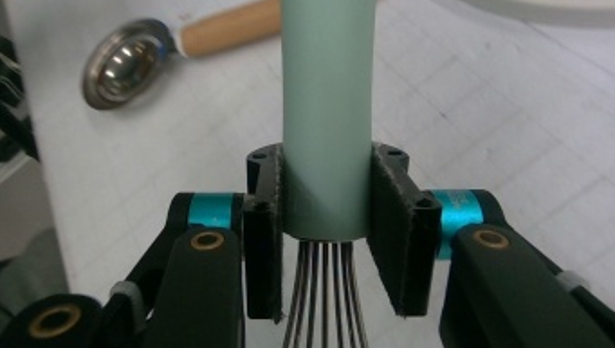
distance camera the point at x=210, y=85
Measure in centimeters.
Answer: Around 23.6 centimeters.
Of the two, the point at x=51, y=109 and the green handle at x=329, y=82, which one is farther back?
Answer: The point at x=51, y=109, it's more distant.
Depth of the point at x=137, y=89 from the viewer (centimeters)?
Answer: Close to 24.3 centimeters.
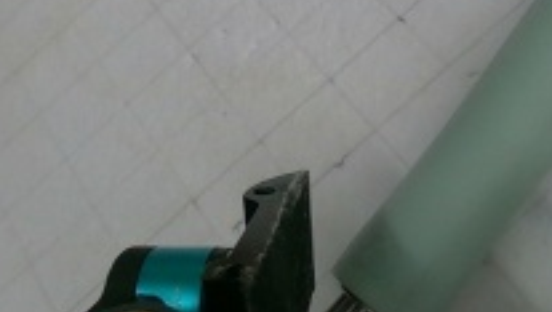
distance camera the mint-green handle at x=542, y=92
Measure in centimeters.
Answer: Around 10.4 centimeters.
Of the two, the point at x=398, y=36 and the point at x=404, y=257, which one is farther back?
Answer: The point at x=398, y=36, it's more distant.
Depth of the point at x=238, y=124 from the viewer (centimeters)?
Answer: Close to 15.7 centimeters.
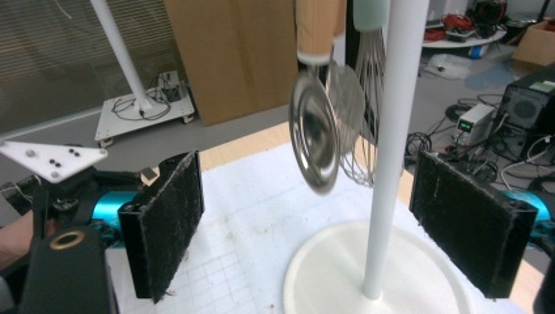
distance camera the pole at x=393, y=151
Measure in centimeters.
Answer: Around 19.7 centimeters.
Of the two, the point at x=440, y=298 and the point at x=282, y=73, which one is farther back?
Answer: The point at x=282, y=73, it's more distant.
Depth of the point at x=467, y=151 from the viewer (centimeters)?
Answer: Close to 140.3 centimeters.
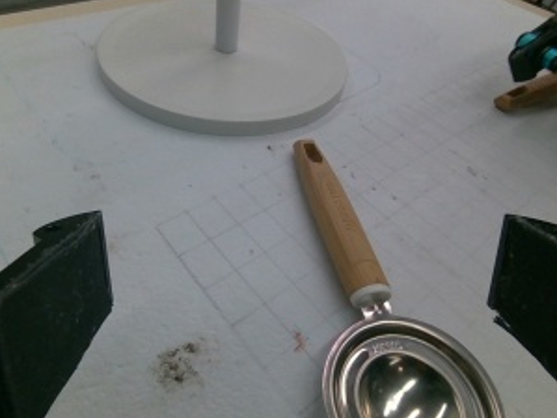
distance camera the measuring spoon at x=353, y=254
Measure in centimeters.
Answer: Around 20.4 centimeters.
Of the two, the point at x=408, y=202 and the point at x=196, y=267, which one is farther back?
Answer: The point at x=408, y=202, it's more distant.
Depth of the point at x=494, y=370 from the viewer (centimeters)?
Answer: Close to 19.6 centimeters.
